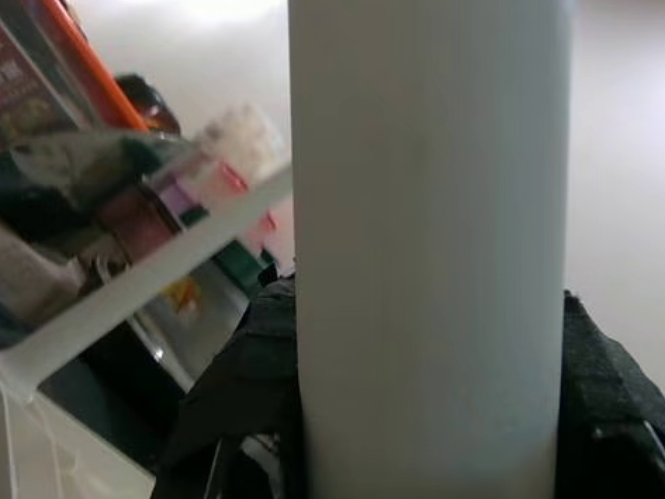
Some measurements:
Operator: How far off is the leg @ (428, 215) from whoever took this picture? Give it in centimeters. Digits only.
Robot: 5.5
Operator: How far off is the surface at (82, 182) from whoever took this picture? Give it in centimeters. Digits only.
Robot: 104.5
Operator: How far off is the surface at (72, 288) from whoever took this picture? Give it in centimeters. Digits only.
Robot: 99.6
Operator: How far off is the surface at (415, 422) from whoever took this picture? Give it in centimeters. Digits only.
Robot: 5.7
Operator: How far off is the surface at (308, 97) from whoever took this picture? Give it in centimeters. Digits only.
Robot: 6.0
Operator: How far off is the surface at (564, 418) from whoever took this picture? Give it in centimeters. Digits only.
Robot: 6.2
